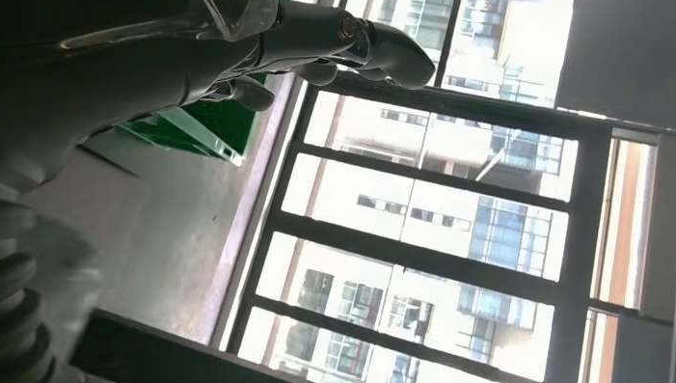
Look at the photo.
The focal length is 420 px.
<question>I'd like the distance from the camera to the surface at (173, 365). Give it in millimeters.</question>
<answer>373 millimeters</answer>
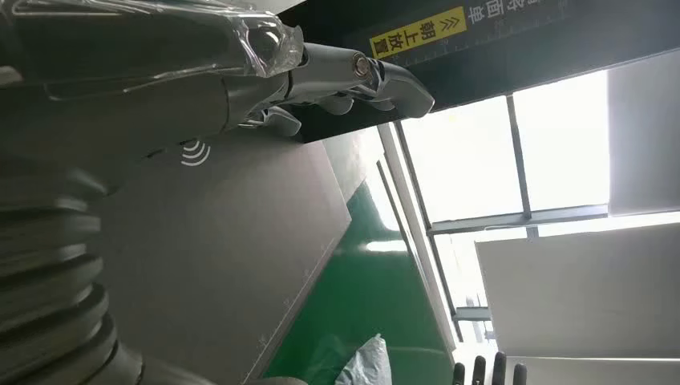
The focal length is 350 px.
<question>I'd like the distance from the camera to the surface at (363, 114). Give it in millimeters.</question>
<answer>369 millimeters</answer>
